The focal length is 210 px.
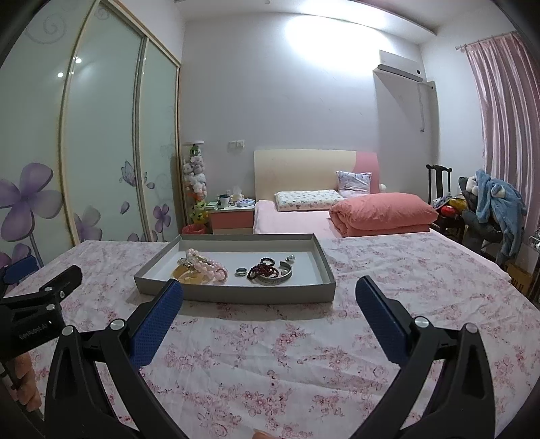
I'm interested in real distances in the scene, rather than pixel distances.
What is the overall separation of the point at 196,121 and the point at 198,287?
2.358m

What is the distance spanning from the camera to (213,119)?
2146mm

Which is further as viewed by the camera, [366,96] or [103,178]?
[366,96]

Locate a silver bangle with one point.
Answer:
(283, 278)

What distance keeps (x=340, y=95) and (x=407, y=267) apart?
2429 mm

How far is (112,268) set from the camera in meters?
0.371

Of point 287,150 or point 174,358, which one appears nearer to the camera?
point 174,358

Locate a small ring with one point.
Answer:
(240, 271)

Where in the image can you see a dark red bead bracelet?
(265,268)

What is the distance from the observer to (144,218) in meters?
1.520

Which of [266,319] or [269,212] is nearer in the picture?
[266,319]

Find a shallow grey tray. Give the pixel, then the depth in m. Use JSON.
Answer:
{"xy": [236, 294], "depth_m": 0.282}

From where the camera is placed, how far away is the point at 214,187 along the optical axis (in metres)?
2.351

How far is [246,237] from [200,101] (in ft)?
7.452

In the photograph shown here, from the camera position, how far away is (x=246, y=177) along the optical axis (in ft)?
7.651

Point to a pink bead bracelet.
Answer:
(206,265)

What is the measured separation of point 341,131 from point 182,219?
215.4 centimetres

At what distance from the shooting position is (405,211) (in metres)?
1.136

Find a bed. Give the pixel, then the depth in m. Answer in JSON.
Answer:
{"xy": [321, 216], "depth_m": 1.746}

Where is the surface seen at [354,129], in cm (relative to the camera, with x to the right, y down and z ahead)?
(102.2, -108.0, 220.7)

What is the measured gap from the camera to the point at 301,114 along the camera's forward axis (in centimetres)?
216.0

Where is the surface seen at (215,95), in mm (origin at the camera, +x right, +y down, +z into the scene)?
(-630, -1440, 2067)

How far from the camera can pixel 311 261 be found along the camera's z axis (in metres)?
0.413
